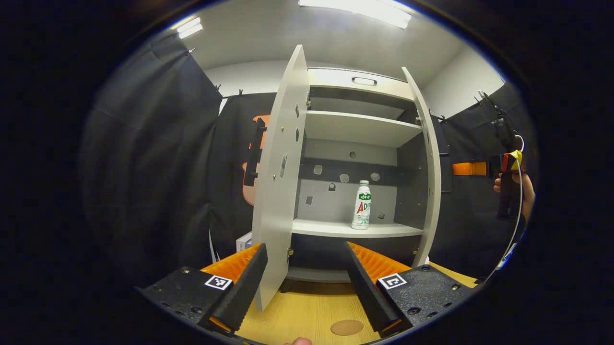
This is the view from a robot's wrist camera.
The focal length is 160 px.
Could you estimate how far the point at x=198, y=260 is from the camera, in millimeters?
Depth: 653 millimeters.
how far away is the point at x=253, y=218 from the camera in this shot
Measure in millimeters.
212 millimeters.
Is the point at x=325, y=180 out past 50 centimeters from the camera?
Yep.
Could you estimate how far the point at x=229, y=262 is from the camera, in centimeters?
Roughly 9.7 centimeters.
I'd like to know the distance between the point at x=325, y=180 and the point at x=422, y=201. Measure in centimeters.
That's roughly 46.2 centimeters.
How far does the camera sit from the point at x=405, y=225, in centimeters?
55.0 centimeters, roughly.
